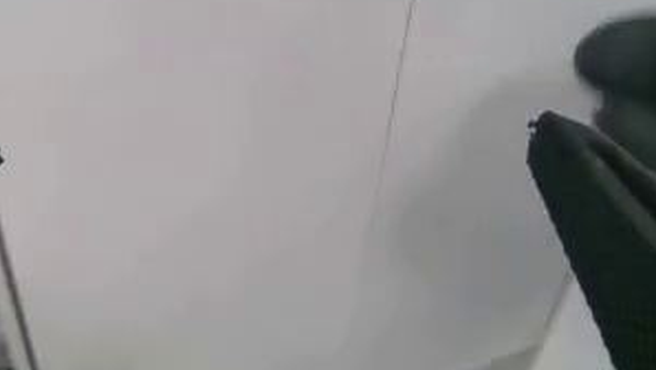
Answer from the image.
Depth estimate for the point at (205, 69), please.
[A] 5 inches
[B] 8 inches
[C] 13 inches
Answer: C
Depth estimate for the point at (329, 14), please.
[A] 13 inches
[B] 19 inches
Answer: A
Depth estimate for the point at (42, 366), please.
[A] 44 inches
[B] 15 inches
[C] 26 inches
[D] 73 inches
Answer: B
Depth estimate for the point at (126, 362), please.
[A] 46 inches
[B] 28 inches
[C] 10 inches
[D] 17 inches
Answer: D
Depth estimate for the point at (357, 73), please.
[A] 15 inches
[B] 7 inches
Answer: A
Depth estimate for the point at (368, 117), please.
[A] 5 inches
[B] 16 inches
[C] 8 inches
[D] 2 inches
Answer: B
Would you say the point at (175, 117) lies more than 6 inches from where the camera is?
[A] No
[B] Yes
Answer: B
